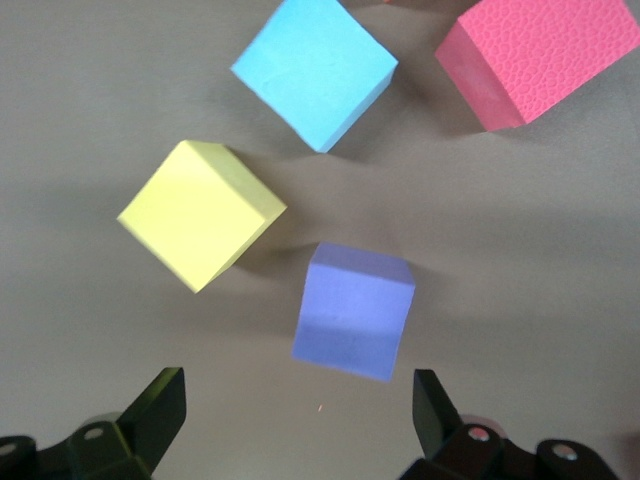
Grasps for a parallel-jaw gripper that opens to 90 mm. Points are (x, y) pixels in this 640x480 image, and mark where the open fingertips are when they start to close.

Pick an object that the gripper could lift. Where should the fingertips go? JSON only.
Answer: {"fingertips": [[290, 288], [415, 318]]}

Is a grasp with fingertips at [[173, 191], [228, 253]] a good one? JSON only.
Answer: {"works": false, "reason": "too_narrow"}

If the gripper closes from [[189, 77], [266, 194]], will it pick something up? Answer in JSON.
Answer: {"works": false, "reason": "finger_hits_object"}

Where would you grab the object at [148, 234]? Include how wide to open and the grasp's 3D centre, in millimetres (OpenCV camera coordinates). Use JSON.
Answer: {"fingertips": [[156, 165], [267, 254]], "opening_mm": 88, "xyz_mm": [-69, -21, 242]}

